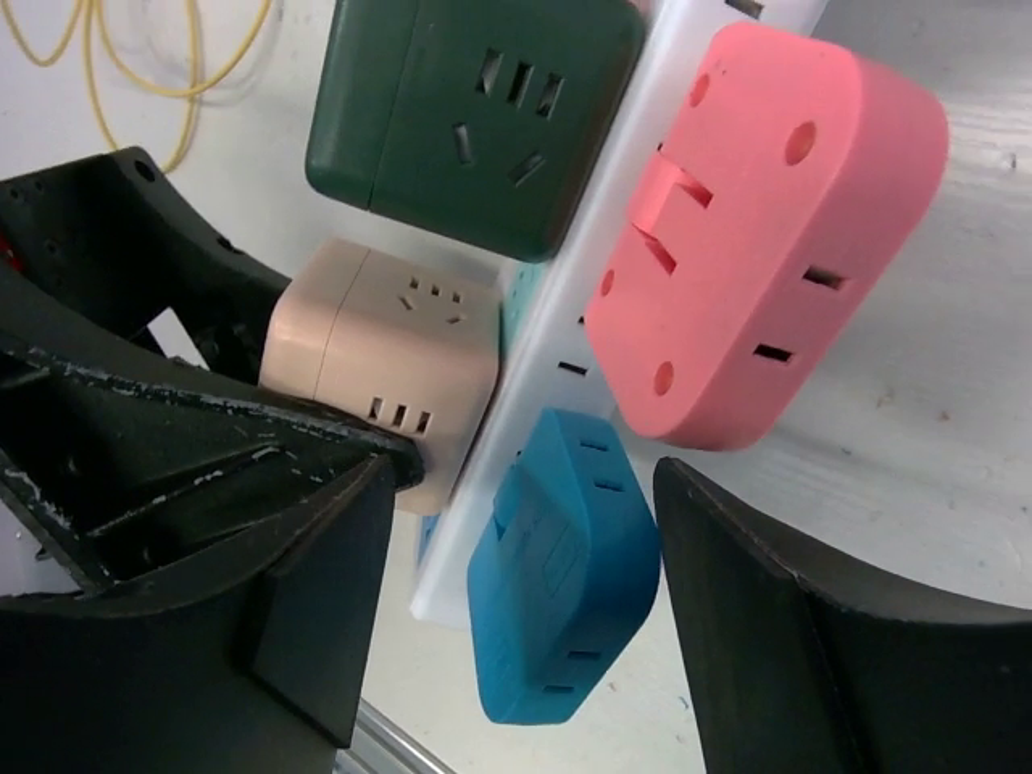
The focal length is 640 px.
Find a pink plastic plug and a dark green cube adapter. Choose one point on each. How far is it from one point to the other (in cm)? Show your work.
Pink plastic plug: pixel (794, 176), depth ≈ 8.8 cm
Dark green cube adapter: pixel (463, 112), depth ≈ 12.9 cm
Difference across the image ≈ 5.7 cm
Depth difference = 12.9 - 8.8 = 4.1 cm
Total distance = √(difference across the image² + depth difference²) = √(5.7² + 4.1²) = 7.0 cm
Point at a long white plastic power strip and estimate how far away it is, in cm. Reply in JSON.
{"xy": [550, 363], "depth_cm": 15.3}
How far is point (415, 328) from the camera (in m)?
0.159
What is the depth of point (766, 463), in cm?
20.5
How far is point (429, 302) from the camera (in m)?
0.171
